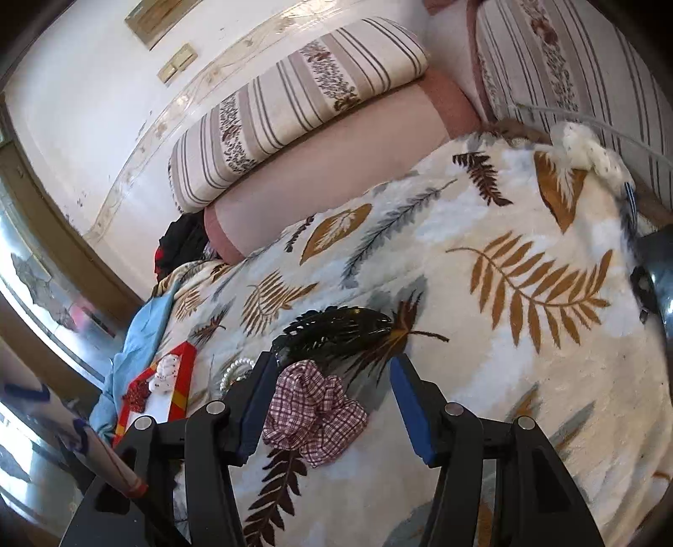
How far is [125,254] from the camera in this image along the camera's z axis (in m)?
1.088

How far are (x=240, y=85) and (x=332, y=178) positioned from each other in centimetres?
51.3

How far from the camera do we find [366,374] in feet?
0.769

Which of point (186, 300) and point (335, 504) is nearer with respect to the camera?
point (335, 504)

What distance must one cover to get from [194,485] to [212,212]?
29.26 inches

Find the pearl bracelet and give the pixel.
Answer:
(236, 373)

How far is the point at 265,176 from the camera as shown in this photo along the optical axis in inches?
22.57

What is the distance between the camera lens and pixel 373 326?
0.251 m

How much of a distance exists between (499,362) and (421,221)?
230 millimetres

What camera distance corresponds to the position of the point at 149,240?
40.43 inches

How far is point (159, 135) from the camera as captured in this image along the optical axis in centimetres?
69.5

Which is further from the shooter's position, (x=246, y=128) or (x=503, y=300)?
(x=246, y=128)

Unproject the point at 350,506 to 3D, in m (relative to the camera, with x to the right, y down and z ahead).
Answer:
(0.014, 0.165, 0.146)

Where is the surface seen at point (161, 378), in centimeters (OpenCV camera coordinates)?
(-31.7, 16.2, 38.2)

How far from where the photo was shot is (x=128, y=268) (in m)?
1.144

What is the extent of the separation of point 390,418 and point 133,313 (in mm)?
1493

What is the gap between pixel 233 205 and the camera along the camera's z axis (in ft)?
2.048

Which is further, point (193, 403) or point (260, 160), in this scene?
point (260, 160)
